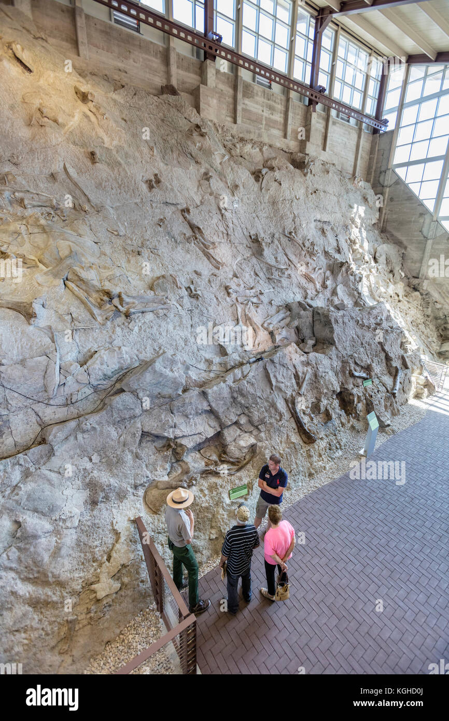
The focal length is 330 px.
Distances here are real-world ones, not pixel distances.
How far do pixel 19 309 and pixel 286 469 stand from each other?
5759 mm

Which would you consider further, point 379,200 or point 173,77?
point 379,200

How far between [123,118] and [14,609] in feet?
36.5

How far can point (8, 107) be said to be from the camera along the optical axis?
7398 millimetres

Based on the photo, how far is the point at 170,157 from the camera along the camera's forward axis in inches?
386

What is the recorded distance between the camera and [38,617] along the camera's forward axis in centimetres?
390

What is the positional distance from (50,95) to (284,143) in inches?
365

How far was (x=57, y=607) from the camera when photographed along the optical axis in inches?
159

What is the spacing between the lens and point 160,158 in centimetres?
957

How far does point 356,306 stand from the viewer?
478 inches

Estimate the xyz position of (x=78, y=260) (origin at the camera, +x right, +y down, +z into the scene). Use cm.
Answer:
(-298, -204, 670)

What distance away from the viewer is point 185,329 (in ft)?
25.1

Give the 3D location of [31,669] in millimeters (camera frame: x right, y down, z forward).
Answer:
(-2156, 3457, 3674)

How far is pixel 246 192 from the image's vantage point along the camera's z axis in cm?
1149

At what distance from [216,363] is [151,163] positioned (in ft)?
20.6

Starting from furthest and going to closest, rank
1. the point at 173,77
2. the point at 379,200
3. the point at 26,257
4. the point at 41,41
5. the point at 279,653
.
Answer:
1. the point at 379,200
2. the point at 173,77
3. the point at 41,41
4. the point at 26,257
5. the point at 279,653

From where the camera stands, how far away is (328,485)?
6.53 m

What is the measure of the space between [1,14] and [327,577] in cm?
1369

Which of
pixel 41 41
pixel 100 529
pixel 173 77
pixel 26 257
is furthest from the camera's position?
pixel 173 77

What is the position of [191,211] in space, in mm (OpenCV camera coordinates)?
(-987, -4385, 9688)

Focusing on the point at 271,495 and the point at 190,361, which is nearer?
the point at 271,495

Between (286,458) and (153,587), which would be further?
(286,458)

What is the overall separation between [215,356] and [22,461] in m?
4.27
